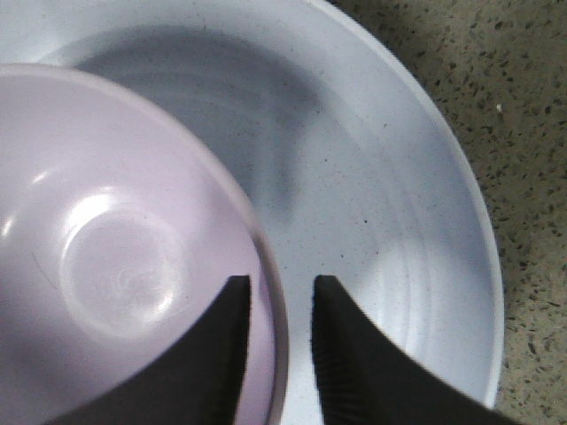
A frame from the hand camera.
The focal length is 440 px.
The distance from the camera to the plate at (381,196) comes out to 14.7 cm.
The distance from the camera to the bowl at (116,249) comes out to 16.3 cm.
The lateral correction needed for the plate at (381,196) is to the right.
